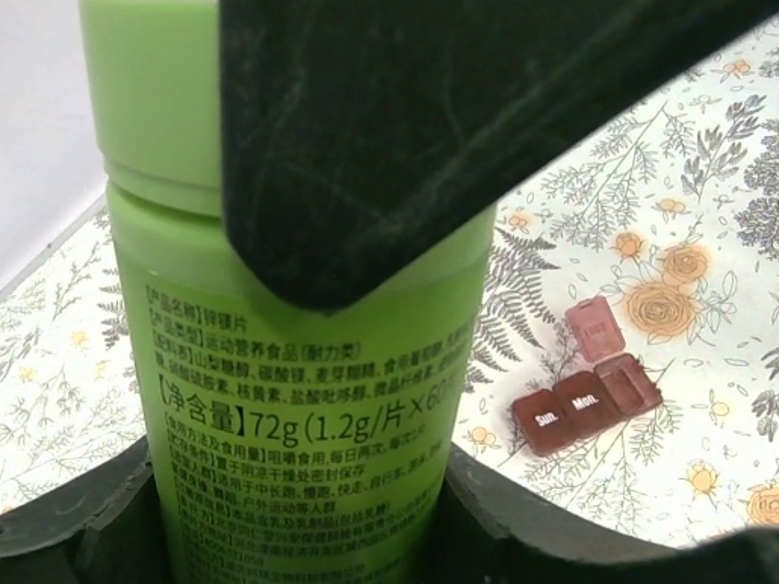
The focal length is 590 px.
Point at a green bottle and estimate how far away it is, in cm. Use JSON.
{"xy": [298, 425], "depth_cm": 7.0}
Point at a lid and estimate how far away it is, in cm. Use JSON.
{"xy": [147, 35], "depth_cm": 5.2}
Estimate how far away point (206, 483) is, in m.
0.081
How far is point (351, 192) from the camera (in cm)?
4.5
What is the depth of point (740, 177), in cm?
43.1
